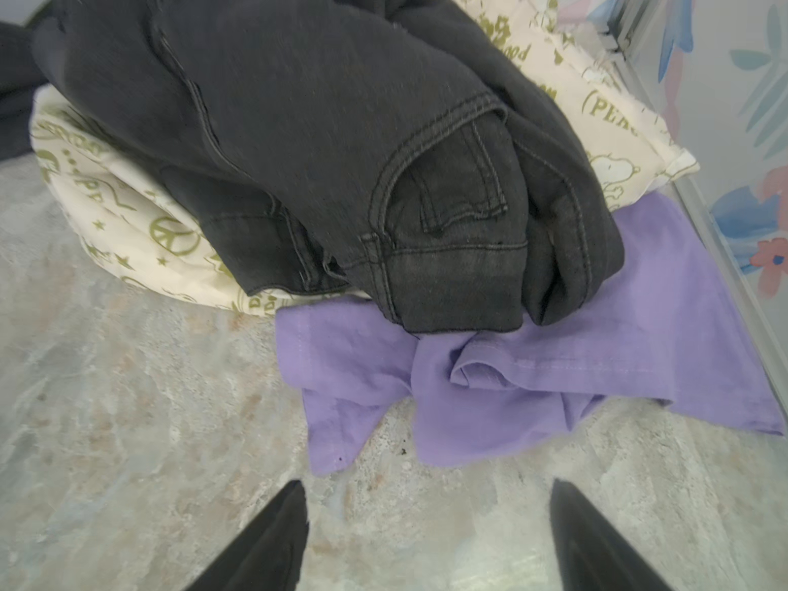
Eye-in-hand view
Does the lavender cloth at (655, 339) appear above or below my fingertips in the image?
In the image, the lavender cloth at (655, 339) is above the fingertips.
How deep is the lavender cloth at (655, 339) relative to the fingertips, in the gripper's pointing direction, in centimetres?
12.1 centimetres in the pointing direction.
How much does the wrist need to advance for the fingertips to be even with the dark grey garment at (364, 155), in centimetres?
Roughly 13.4 centimetres.
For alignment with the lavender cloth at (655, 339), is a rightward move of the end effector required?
yes
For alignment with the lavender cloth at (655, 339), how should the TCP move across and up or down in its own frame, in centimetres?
The in-plane displacement from the gripper axis to the lavender cloth at (655, 339) amounts to 14.6 centimetres right and 2.9 centimetres down.
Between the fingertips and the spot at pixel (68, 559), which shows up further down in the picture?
The spot at pixel (68, 559) is further down in the picture.
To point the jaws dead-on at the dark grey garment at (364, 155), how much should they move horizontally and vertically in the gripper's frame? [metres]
Move the gripper 0.032 metres left and 0.071 metres up.
